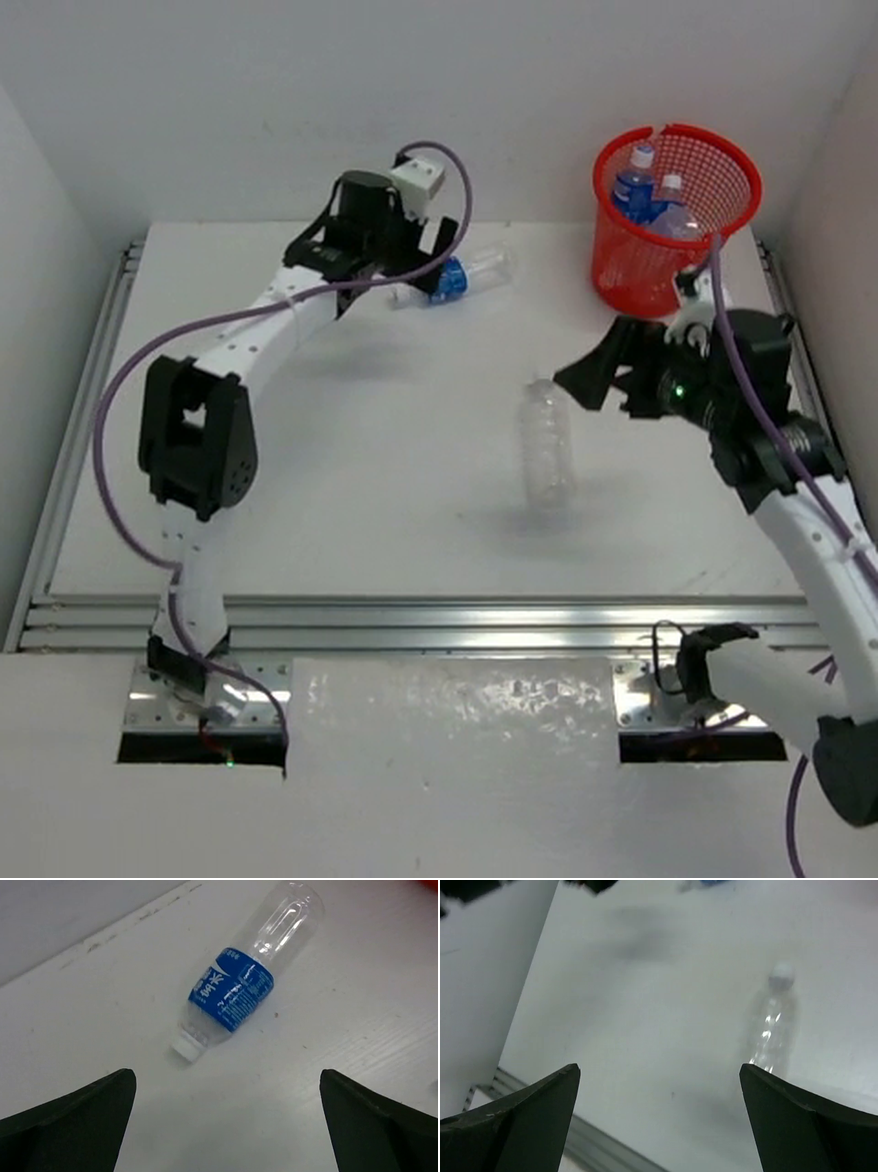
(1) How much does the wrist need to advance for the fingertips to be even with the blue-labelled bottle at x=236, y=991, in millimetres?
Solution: 141 millimeters
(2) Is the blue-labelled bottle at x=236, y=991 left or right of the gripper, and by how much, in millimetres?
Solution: right 4 millimeters
